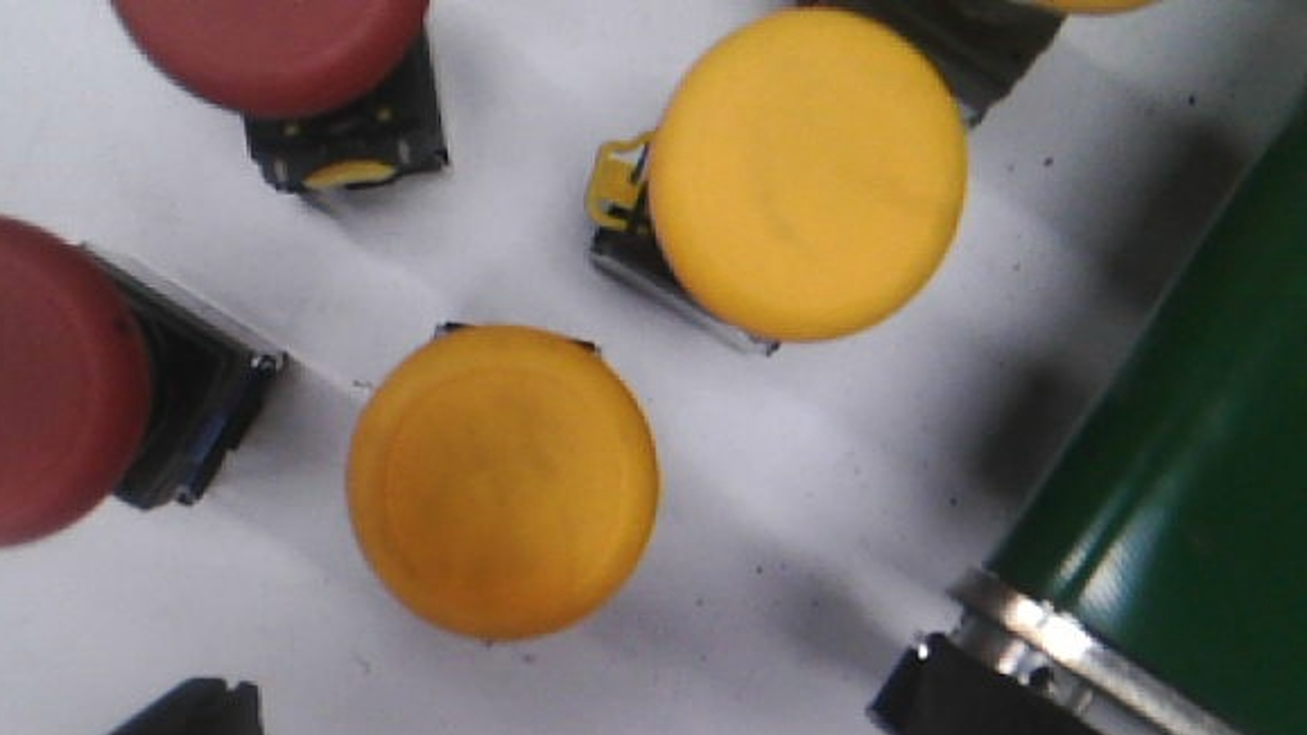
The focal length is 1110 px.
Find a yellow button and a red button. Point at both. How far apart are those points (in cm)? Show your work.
Yellow button: at (500, 469), depth ≈ 13.4 cm
Red button: at (3, 351), depth ≈ 12.9 cm
Gap across the image ≈ 5.9 cm
Depth gap = 13.4 − 12.9 = 0.5 cm
Total distance = √(gap across the image² + depth gap²) = √(5.9² + 0.5²) = 5.9 cm
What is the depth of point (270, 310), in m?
0.204
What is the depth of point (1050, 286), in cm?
21.1
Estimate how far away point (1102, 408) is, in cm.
15.2
